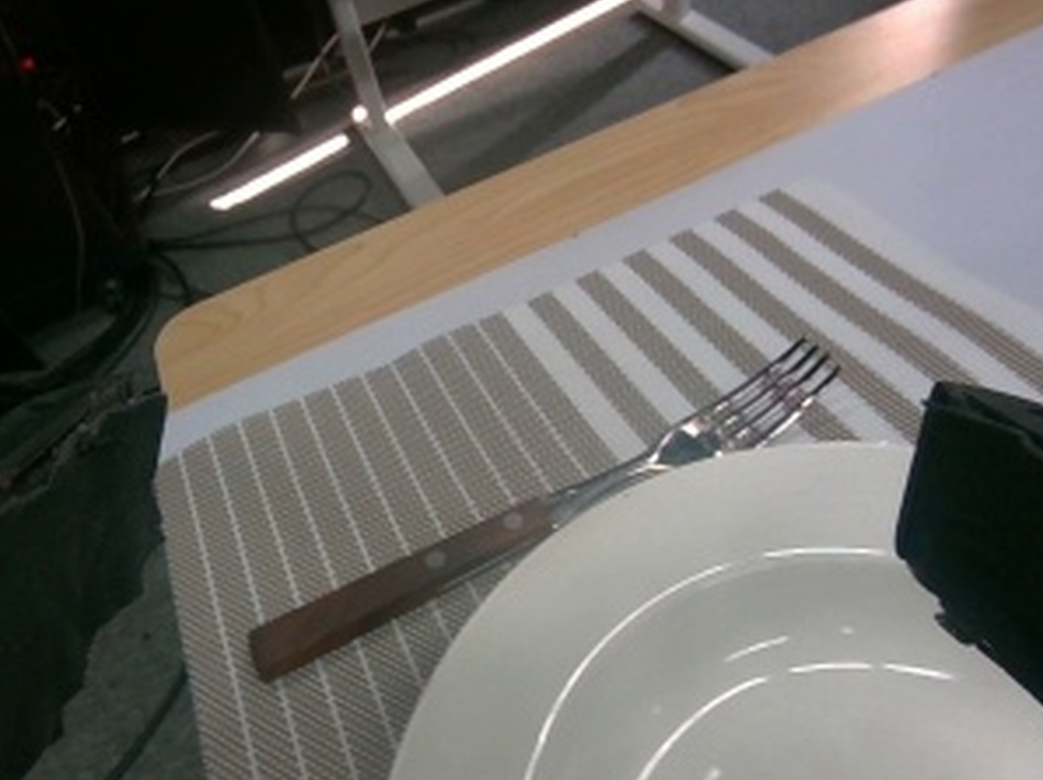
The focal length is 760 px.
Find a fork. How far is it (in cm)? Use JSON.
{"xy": [726, 428], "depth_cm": 25.3}
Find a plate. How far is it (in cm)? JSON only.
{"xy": [708, 652], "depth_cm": 18.9}
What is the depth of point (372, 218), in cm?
148.0
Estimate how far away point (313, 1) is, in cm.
157.4
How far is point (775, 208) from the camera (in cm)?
32.2
